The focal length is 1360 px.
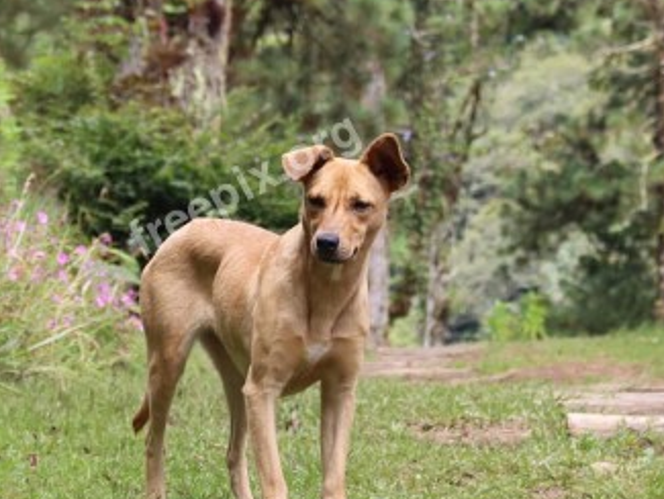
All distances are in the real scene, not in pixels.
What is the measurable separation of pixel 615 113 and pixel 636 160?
1.04 meters

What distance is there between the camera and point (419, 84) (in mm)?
25895

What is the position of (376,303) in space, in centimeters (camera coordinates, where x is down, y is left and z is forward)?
(89, -73, 2233)

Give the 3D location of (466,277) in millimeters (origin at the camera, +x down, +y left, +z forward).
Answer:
(704, -3435, 34927)

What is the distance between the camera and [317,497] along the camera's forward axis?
560cm

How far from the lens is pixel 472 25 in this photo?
25660 millimetres

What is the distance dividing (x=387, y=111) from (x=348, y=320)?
18.3 meters

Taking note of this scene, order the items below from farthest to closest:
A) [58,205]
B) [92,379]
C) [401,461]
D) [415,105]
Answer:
[415,105]
[58,205]
[92,379]
[401,461]

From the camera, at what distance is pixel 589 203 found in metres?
25.7

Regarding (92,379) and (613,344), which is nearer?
(92,379)

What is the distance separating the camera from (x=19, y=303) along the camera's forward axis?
8.64 meters

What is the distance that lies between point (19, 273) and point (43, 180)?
349 centimetres

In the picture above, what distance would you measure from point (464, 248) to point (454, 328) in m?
2.23

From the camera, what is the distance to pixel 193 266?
5.31 m

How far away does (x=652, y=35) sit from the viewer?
74.4ft

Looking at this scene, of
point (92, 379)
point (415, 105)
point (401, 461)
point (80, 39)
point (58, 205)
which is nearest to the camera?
point (401, 461)

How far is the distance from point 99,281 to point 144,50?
4.12 meters

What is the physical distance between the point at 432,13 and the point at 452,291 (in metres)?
10.3

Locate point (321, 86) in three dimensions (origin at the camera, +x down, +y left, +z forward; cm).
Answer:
(-266, 17, 2235)

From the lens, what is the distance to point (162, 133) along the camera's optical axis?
12844 millimetres

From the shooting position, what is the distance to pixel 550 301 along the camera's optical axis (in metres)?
29.2

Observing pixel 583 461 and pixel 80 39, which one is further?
pixel 80 39
